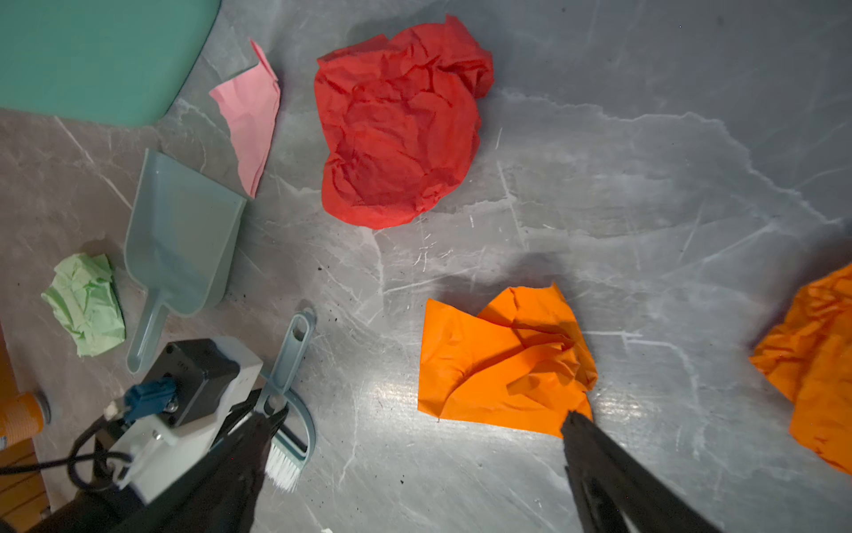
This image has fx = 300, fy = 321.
Query: From the spot where the gripper fingertips meet, where is the dustpan? I want three numbers in centimeters, along the camera axes x right, y forward, z up.
Result: (-22.2, 19.5, 7.4)
